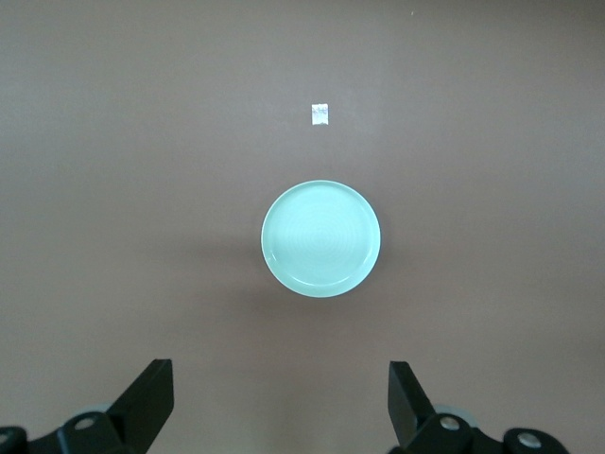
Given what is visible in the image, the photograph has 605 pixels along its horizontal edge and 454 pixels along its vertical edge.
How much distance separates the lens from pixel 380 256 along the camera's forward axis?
0.590m

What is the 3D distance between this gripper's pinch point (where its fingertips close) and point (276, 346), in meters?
0.472

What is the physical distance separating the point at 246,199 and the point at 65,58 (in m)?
0.336

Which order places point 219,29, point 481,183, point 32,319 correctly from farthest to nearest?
point 32,319, point 481,183, point 219,29

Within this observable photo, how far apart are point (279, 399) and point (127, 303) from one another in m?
0.305

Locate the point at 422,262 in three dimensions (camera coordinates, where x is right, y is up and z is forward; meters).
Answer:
(0.188, -0.051, 0.590)

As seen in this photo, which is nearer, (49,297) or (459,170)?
(459,170)

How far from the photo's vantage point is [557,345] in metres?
0.613

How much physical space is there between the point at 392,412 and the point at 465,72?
0.542m

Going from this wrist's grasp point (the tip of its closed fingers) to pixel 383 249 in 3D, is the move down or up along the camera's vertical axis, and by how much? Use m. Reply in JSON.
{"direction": "up", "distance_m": 0.033}

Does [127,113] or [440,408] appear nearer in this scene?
[127,113]

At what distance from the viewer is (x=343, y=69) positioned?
0.541 meters

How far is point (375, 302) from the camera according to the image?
1.975ft

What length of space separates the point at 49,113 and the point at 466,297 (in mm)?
716

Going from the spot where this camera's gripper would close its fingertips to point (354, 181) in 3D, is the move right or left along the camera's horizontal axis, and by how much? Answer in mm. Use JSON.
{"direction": "right", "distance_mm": 87}

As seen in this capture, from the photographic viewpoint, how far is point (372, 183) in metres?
0.570

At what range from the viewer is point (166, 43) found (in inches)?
21.07

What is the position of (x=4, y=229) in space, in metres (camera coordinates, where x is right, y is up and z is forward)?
(-0.482, 0.003, 0.582)

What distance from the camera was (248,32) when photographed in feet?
1.746

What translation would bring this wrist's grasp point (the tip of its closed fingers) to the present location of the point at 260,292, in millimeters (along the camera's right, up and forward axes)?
(-63, -38, 436)

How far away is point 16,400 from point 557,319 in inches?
36.77

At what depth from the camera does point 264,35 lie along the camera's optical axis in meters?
0.533

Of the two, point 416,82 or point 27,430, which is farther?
point 27,430

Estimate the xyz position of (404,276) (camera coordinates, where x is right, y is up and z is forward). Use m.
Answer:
(0.160, -0.074, 0.595)

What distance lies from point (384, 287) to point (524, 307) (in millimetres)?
237

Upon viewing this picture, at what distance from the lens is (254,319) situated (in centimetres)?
60.8

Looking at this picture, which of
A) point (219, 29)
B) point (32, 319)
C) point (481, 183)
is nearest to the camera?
point (219, 29)
